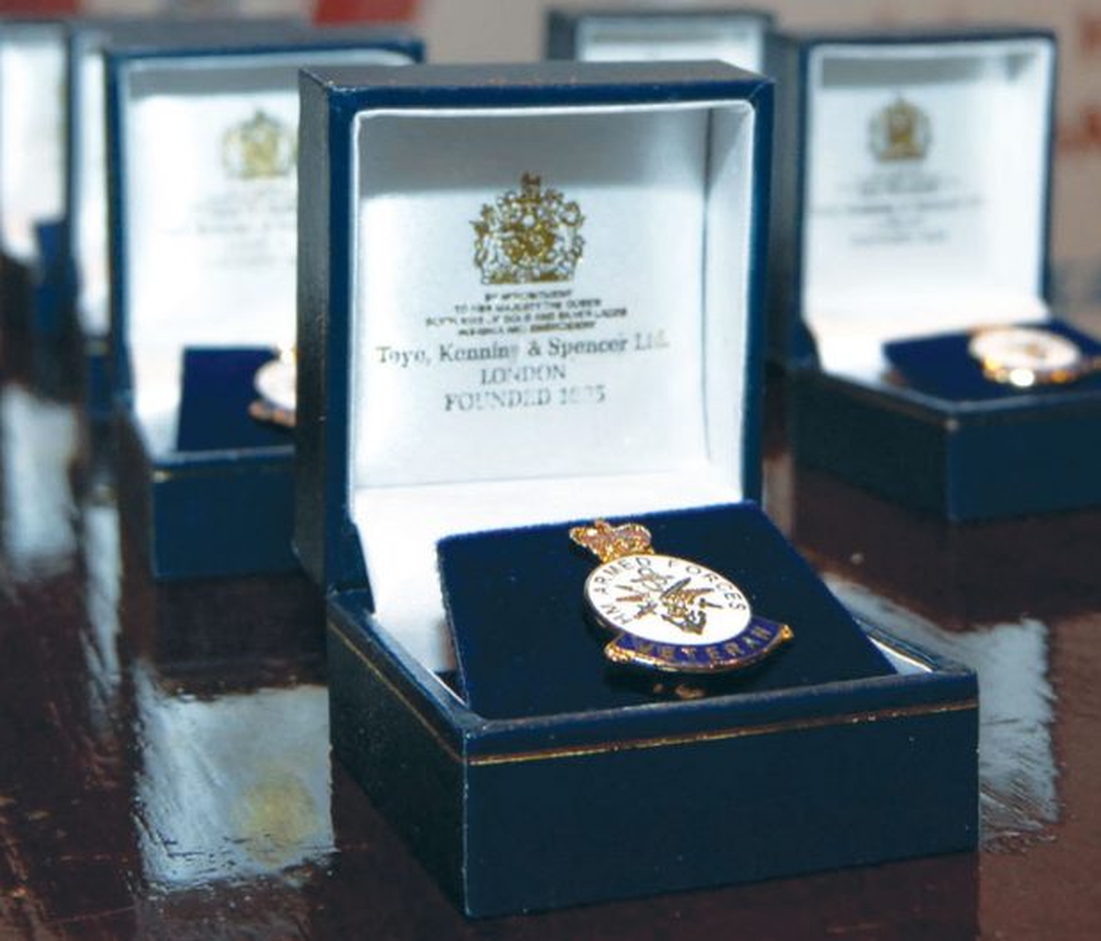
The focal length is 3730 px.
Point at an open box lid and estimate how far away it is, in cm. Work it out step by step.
Location: (521, 308)
Opposite edges: (340, 585), (681, 68)
Size in pixels = sqrt((681 - 340)**2 + (585 - 68)**2) = 619 px
Actual size ~ 7.2 cm
Distance = focal length * actual size / size in pixels = 3730 * 7.2 / 619 = 43.4 cm
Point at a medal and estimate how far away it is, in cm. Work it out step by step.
Location: (670, 608)
Opposite edges: (570, 537), (762, 659)
Size in pixels = sqrt((762 - 570)**2 + (659 - 537)**2) = 227 px
Actual size ~ 2.4 cm
Distance = focal length * actual size / size in pixels = 3730 * 2.4 / 227 = 39.4 cm
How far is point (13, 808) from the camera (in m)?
0.393
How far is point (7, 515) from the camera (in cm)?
51.0
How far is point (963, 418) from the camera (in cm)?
50.0
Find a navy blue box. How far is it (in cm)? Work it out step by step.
Location: (551, 453)
Opposite edges: (437, 70), (693, 886)
Size in pixels = sqrt((693 - 437)**2 + (886 - 70)**2) = 855 px
Actual size ~ 9.4 cm
Distance = focal length * actual size / size in pixels = 3730 * 9.4 / 855 = 41.0 cm
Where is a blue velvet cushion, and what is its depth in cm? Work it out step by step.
Location: (563, 647)
Opposite edges: (450, 622), (840, 608)
Size in pixels = sqrt((840 - 450)**2 + (622 - 608)**2) = 390 px
Actual size ~ 4.1 cm
Distance = focal length * actual size / size in pixels = 3730 * 4.1 / 390 = 39.2 cm
